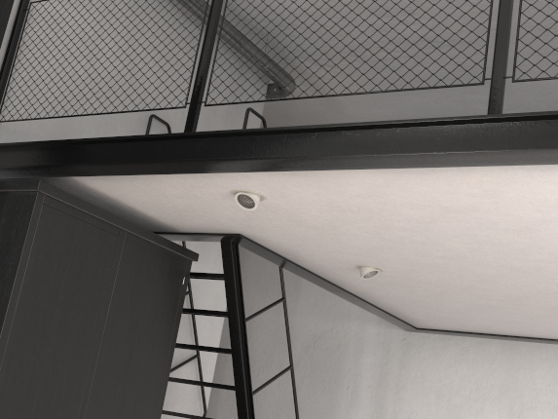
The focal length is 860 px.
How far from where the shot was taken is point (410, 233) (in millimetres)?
4517

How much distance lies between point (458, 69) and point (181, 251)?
2.99 meters

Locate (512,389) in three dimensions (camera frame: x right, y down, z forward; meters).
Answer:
(1.88, 1.44, 7.01)

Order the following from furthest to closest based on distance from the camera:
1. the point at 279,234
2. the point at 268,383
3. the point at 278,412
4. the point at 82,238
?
1. the point at 278,412
2. the point at 268,383
3. the point at 279,234
4. the point at 82,238

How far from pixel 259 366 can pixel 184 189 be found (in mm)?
4179

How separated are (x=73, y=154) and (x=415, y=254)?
6.50ft

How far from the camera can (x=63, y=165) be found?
435 centimetres

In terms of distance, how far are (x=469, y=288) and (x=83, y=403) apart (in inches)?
98.7

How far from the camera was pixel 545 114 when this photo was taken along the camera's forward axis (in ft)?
10.2

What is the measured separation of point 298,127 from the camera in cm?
367

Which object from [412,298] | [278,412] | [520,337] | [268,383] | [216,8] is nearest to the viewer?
[216,8]

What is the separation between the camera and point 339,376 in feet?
25.7

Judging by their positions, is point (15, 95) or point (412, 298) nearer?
point (15, 95)

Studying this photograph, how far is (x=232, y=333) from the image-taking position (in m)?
5.46

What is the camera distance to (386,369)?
25.0ft

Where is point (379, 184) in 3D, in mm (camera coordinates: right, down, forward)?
(443, -110, 3819)

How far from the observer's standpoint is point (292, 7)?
6467mm

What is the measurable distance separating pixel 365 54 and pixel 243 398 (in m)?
3.04

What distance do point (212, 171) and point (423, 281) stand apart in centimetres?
211

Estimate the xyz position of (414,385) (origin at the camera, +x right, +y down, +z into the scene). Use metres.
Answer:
(1.16, 1.50, 7.45)

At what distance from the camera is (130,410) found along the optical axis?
16.4 ft

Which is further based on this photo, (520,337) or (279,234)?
(520,337)

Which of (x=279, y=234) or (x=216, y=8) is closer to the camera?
(x=216, y=8)
